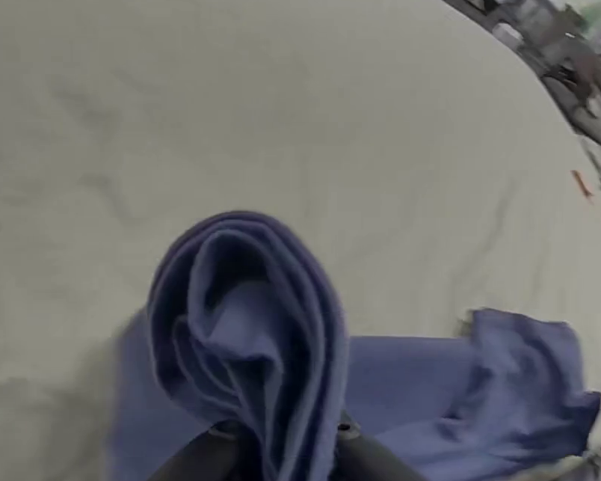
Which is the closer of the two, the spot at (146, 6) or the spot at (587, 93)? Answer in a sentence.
Between the spot at (146, 6) and the spot at (587, 93), the one closer to the camera is the spot at (146, 6).

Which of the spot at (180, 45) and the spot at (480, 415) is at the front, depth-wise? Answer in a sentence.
Of the spot at (180, 45) and the spot at (480, 415), the camera is closer to the spot at (480, 415).

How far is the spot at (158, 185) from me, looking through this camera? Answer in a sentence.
In this image, the depth of the spot at (158, 185) is roughly 30.2 centimeters.

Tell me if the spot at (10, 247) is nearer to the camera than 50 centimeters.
yes

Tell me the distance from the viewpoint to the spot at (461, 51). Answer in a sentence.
Seen from the camera, the spot at (461, 51) lies at a depth of 87.4 centimeters.

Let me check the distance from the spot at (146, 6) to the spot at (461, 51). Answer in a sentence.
Going straight from the spot at (146, 6) to the spot at (461, 51) covers 74.5 centimeters.

